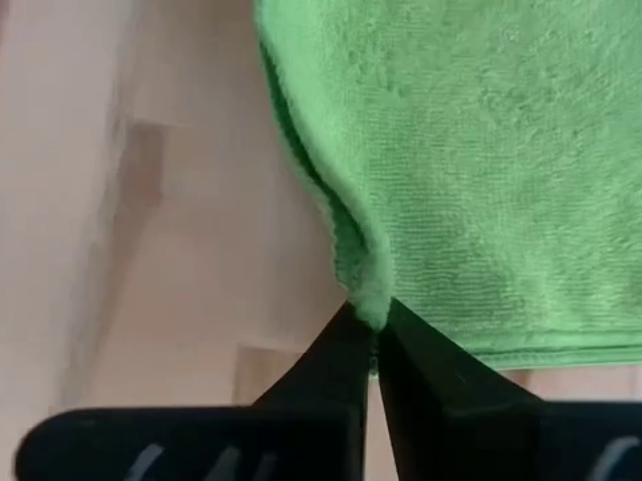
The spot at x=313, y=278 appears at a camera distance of 0.133 metres.
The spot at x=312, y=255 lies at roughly 0.134 metres from the camera.
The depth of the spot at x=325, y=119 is 0.135 metres.
